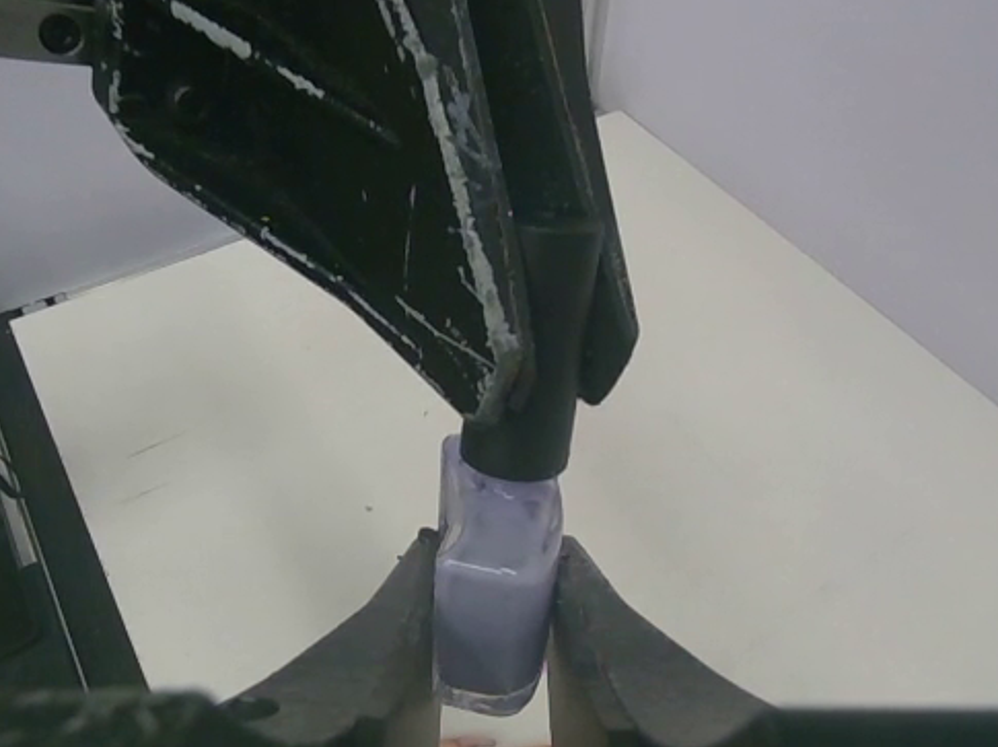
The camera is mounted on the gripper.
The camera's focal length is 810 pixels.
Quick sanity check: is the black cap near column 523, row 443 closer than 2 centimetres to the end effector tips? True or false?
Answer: false
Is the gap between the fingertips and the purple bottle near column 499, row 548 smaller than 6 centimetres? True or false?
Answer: true
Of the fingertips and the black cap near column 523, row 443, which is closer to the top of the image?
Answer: the black cap near column 523, row 443
